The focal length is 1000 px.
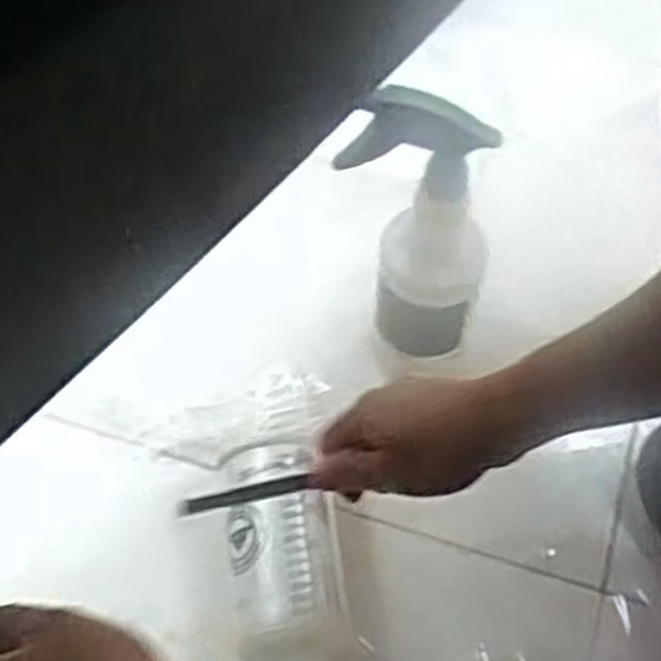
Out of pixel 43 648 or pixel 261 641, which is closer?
pixel 43 648

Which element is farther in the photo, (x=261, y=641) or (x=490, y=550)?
(x=490, y=550)

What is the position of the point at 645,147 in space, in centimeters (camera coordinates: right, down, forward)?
(31.8, -18.5, 99.2)

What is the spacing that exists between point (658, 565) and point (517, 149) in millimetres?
424

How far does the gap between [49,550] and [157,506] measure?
8.6 cm

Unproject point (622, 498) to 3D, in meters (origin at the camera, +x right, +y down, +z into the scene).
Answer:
(0.237, 0.136, 0.803)

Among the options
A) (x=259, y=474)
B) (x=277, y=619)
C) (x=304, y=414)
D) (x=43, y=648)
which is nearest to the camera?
(x=43, y=648)

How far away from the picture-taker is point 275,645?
26.80 inches

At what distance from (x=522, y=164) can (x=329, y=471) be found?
0.513m

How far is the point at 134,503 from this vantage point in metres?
0.794

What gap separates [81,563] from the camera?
77.2 centimetres

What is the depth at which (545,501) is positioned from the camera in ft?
2.642

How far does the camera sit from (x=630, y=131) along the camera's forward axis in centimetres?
99.7

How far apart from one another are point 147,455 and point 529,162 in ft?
1.529

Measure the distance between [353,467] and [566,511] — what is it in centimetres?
31.1

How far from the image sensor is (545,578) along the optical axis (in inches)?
30.95

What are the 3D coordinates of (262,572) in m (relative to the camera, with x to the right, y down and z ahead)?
(-0.046, 0.167, 0.700)

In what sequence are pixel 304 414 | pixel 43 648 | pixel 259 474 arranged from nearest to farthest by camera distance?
pixel 43 648 → pixel 259 474 → pixel 304 414

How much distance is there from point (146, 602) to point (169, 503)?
7.7 centimetres

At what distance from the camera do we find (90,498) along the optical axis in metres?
0.782

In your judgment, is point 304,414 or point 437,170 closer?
point 437,170

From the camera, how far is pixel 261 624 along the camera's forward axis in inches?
27.10

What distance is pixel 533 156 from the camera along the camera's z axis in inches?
38.63
